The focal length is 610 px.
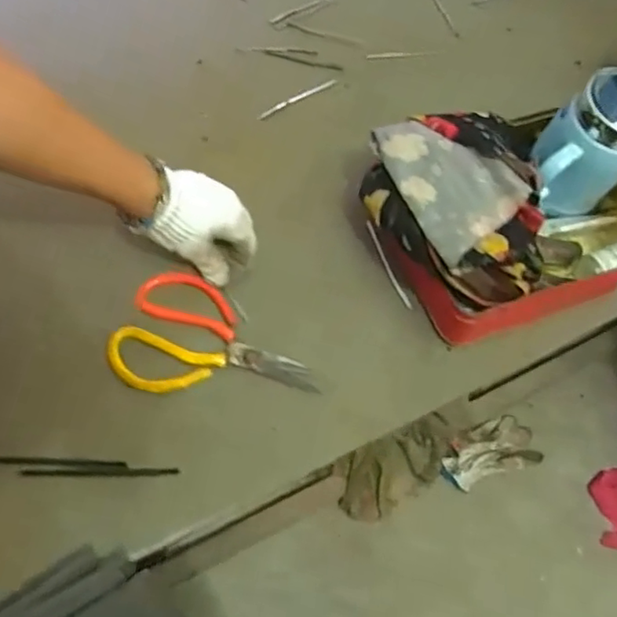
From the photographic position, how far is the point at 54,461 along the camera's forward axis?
0.52 meters

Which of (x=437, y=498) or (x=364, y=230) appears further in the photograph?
(x=437, y=498)

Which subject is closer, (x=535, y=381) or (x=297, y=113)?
(x=297, y=113)

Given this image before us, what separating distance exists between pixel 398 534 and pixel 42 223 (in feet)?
2.42

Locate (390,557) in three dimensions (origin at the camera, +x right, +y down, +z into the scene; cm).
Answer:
(13.2, 39.5, 100.6)

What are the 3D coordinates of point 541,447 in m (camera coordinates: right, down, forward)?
(0.410, 0.242, 1.085)

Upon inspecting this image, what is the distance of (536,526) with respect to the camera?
1054 millimetres

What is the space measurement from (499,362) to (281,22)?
0.50 meters

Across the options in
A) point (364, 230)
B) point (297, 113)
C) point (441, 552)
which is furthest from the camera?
point (441, 552)

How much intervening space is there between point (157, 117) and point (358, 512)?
0.68 m

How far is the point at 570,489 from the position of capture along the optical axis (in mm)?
1064

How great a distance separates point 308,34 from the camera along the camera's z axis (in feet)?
2.45

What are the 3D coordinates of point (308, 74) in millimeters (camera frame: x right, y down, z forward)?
(1, -280, 720)

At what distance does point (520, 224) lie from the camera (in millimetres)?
515

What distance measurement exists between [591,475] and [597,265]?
0.63 m

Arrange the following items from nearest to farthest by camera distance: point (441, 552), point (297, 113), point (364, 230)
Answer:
point (364, 230)
point (297, 113)
point (441, 552)

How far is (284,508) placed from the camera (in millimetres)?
1032

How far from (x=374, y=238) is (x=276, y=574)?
623mm

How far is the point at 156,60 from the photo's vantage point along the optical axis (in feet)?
2.36

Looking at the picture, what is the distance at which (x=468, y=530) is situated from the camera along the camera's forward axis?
1023 millimetres

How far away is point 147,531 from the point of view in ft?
1.64

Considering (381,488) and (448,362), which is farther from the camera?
(381,488)

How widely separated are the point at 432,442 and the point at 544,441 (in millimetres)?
216
